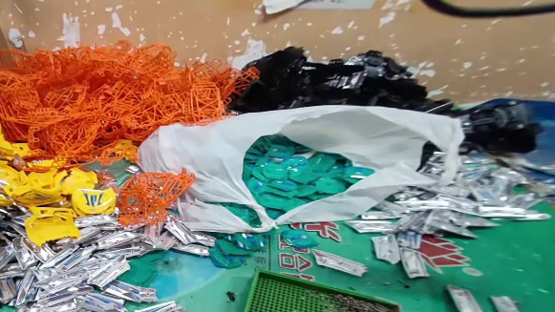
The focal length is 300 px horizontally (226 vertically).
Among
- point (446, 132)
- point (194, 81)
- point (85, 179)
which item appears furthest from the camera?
point (194, 81)

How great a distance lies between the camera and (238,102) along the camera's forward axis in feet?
2.287

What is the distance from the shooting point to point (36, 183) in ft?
1.230

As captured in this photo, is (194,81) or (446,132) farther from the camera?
(194,81)

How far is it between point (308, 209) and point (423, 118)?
216mm

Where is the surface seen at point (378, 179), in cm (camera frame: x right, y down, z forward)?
(13.5, 5.1, 54.5)

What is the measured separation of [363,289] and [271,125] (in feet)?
1.000

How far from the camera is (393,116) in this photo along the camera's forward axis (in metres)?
0.566

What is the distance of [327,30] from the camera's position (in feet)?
2.810

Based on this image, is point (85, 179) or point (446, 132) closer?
point (85, 179)

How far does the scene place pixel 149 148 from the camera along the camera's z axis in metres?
0.531

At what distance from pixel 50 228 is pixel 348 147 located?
502mm

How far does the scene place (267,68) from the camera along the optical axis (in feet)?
2.484

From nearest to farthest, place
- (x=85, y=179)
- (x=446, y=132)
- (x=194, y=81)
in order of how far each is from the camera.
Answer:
(x=85, y=179) < (x=446, y=132) < (x=194, y=81)

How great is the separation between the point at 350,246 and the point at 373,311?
0.136 m

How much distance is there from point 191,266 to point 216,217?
0.099 meters

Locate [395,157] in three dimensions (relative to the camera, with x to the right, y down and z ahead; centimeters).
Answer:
(16.1, 1.1, 58.4)

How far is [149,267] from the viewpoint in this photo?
32.6 centimetres

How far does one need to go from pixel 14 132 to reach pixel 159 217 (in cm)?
38.8

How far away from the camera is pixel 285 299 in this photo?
0.330 meters

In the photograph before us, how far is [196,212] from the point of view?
17.04 inches

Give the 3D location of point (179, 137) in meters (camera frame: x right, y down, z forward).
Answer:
(-0.153, -0.049, 0.520)
